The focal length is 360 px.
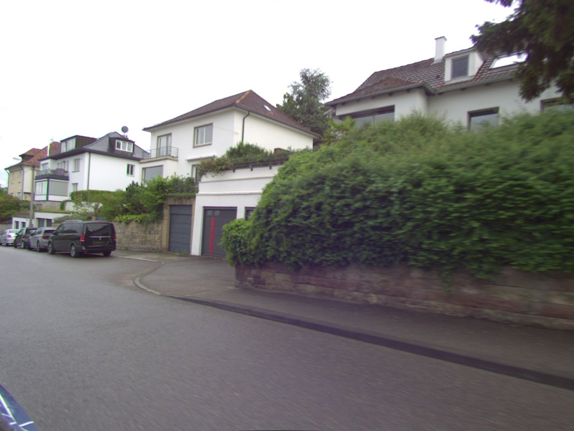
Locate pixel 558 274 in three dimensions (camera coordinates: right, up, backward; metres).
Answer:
(3.41, -0.72, -4.56)

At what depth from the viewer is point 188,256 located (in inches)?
747

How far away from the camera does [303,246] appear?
6.89 meters

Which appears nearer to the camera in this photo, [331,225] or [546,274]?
[546,274]

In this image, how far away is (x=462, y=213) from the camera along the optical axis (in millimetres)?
4972

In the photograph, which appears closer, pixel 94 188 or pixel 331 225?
pixel 331 225

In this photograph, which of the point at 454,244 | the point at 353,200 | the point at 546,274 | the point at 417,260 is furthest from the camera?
the point at 353,200

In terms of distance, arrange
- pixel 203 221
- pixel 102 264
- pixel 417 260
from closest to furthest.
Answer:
pixel 417 260, pixel 102 264, pixel 203 221

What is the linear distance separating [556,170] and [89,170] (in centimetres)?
5034

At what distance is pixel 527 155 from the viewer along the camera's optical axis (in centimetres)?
474

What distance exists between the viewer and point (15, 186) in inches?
2555

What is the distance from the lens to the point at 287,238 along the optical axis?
705 centimetres

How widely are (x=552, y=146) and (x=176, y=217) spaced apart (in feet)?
61.6

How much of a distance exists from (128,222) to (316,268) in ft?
66.3

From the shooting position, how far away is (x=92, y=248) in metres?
18.2

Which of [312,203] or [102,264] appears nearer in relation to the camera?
[312,203]

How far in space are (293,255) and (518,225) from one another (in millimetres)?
3762

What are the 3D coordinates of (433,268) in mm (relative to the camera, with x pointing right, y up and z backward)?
(2251, -793, -5525)

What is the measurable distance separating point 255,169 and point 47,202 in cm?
4277

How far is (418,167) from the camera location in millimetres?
5636

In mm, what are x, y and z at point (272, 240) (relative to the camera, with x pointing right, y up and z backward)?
(-289, -496, -7277)

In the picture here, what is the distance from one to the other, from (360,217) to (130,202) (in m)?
25.1

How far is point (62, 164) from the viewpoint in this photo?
50.7m
